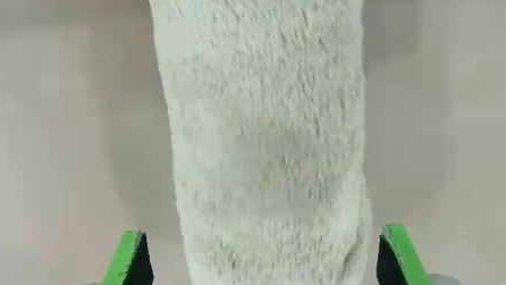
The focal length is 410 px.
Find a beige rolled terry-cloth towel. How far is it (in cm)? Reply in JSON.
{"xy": [261, 175], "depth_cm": 15.2}
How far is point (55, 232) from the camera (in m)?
0.25
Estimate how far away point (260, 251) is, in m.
0.16
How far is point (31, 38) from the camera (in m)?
0.21
